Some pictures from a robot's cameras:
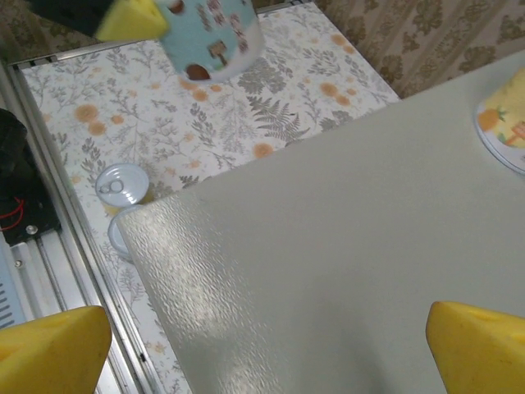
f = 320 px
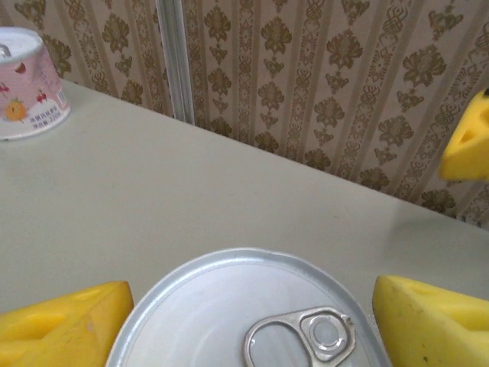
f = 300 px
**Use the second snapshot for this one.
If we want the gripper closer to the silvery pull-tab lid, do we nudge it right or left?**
right

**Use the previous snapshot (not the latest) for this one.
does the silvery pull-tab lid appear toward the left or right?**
left

